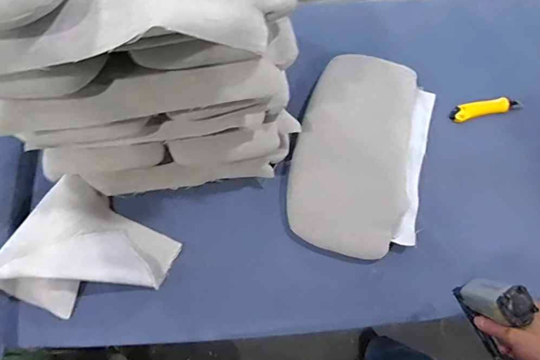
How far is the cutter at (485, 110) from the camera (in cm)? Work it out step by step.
Opposite edges: (449, 116), (517, 101)
Actual size parallel to the image plane ≈ 15.0 cm
Apparent size = √((517 - 449)² + (116 - 101)²) = 70 px
Focal length ≈ 390 px
Distance = focal length × actual size / apparent size = 390 × 15.0 / 70 = 83.6 cm
